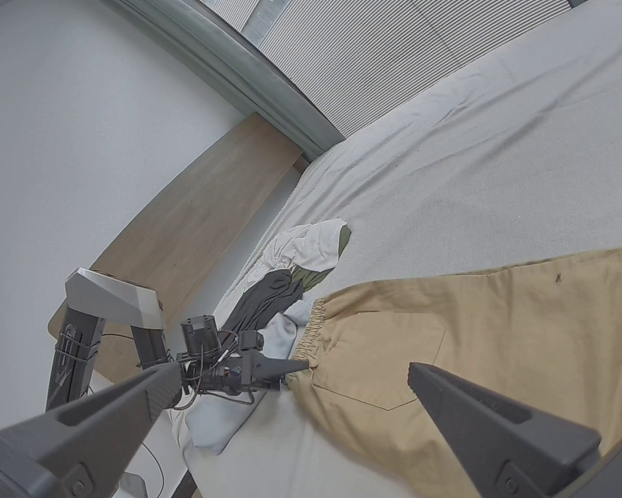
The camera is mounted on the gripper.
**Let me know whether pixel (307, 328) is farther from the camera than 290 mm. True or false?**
True.

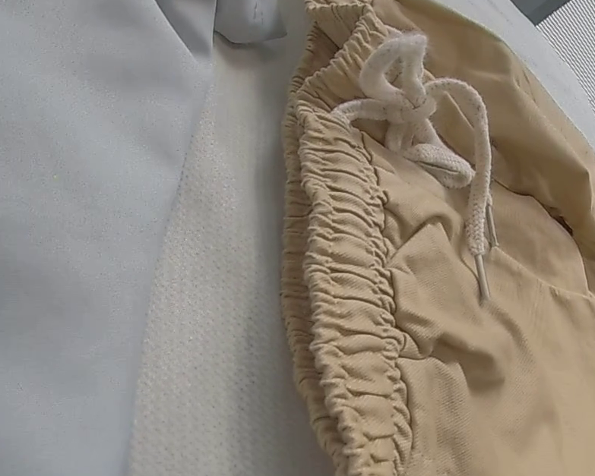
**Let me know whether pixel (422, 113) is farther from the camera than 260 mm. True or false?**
False.

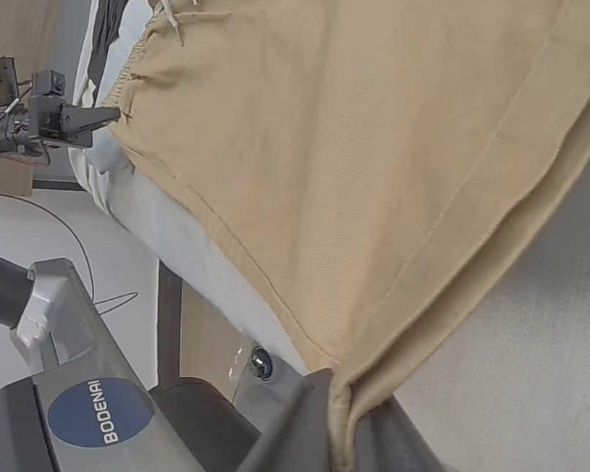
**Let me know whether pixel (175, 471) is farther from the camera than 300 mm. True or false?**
False.

